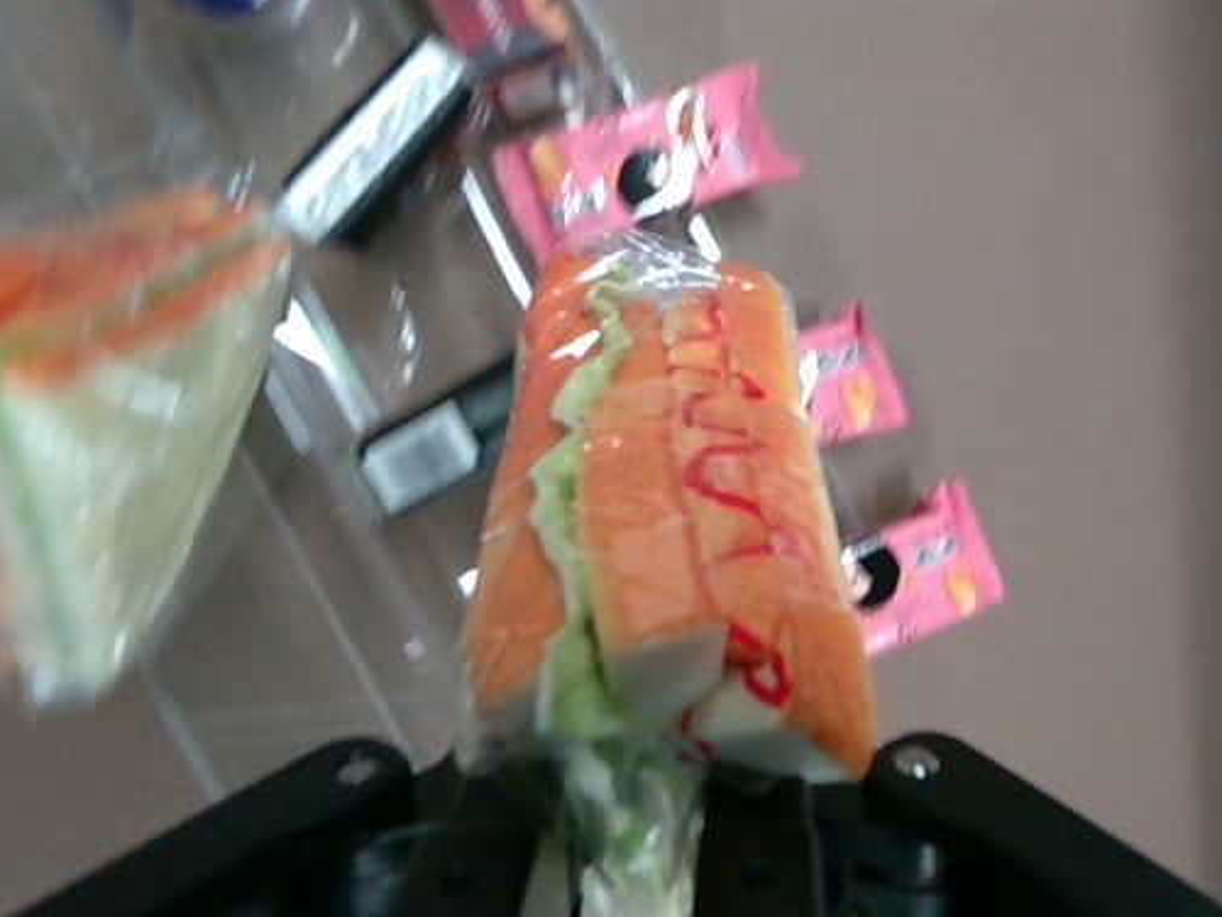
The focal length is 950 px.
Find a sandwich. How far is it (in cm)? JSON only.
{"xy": [103, 341], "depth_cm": 19.6}
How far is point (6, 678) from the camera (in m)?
0.270
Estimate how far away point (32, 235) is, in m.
0.227
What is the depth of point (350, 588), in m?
0.434
